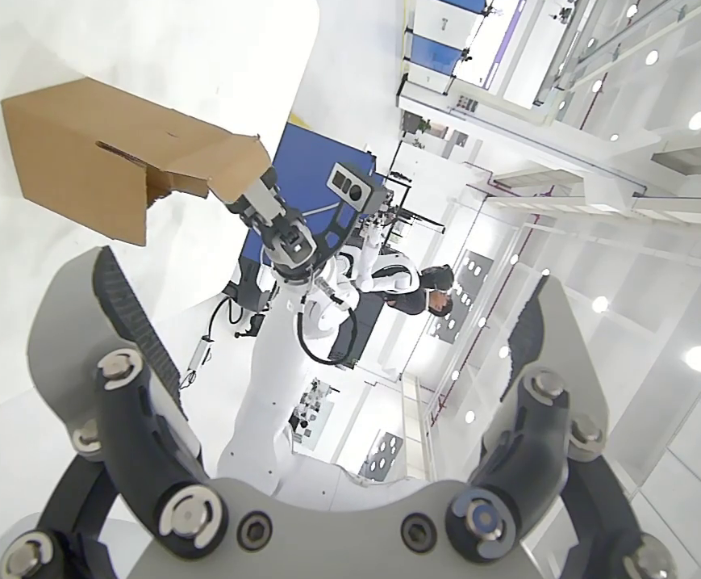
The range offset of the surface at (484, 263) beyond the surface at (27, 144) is 814 cm.
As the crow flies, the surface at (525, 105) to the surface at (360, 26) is 477 cm.
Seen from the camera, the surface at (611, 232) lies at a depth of 852 cm.
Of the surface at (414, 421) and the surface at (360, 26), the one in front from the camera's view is the surface at (360, 26).
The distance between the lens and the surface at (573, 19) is 615 cm.
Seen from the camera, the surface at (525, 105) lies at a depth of 691 cm.
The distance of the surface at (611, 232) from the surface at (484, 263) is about 298 cm.
